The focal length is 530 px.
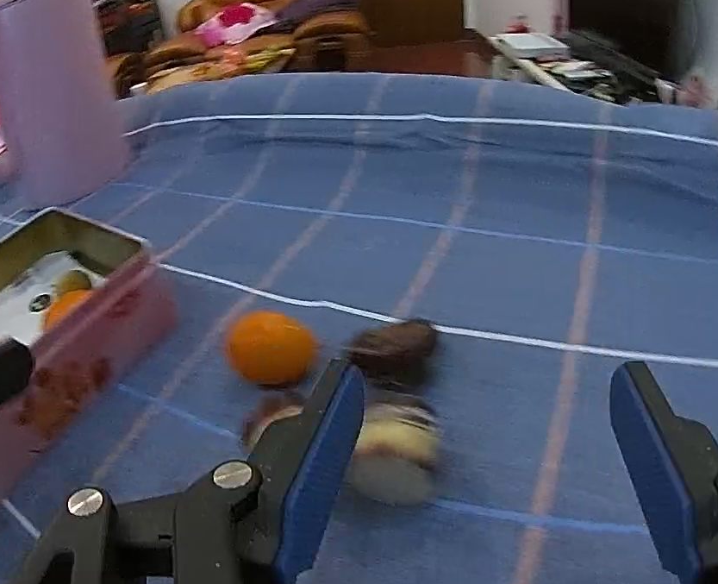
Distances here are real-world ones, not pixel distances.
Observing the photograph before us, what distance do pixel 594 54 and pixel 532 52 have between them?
28.3 centimetres

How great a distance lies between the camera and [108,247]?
31.2 cm

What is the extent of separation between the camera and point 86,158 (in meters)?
0.465

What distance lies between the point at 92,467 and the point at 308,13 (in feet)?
11.537

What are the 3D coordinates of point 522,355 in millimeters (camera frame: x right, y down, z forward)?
(74, 30, 234)

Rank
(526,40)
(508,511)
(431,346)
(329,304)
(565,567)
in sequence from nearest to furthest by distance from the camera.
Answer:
(565,567) < (508,511) < (431,346) < (329,304) < (526,40)

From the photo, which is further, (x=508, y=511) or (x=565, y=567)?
(x=508, y=511)

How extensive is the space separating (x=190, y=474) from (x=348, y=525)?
7.2 cm

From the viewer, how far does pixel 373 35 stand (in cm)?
402.7

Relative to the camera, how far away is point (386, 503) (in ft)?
0.612

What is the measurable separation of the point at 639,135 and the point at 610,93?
135.1 cm

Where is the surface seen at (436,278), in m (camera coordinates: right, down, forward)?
(0.043, -0.008, 0.291)

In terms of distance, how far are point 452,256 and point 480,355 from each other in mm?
83

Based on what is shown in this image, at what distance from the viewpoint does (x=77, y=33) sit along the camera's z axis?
1.351 ft

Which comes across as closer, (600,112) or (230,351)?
(230,351)

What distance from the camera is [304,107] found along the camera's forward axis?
42.4 centimetres

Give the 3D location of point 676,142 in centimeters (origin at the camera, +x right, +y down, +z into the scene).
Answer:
(20.2, -9.5, 28.7)

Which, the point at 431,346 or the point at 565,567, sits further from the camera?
the point at 431,346

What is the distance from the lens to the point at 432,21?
13.076ft

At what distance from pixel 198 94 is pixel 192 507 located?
497 mm

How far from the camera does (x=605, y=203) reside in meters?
0.306

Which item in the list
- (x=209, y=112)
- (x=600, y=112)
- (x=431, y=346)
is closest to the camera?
(x=431, y=346)

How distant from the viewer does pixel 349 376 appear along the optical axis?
0.110 m
